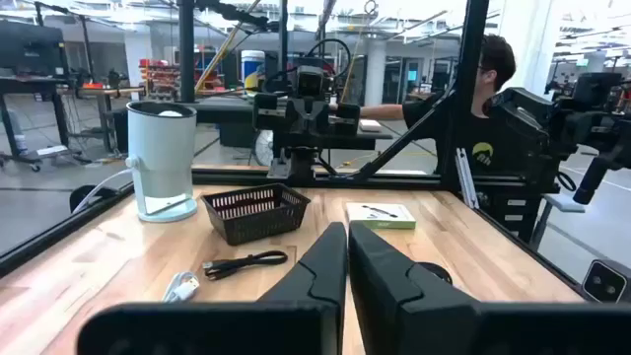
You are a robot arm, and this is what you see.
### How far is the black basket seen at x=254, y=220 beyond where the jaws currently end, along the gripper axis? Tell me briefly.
Around 29.9 cm to go.

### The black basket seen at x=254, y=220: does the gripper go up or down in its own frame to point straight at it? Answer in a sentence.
It's down in the gripper's frame.

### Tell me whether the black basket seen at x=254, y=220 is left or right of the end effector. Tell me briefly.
Left, no doubt.

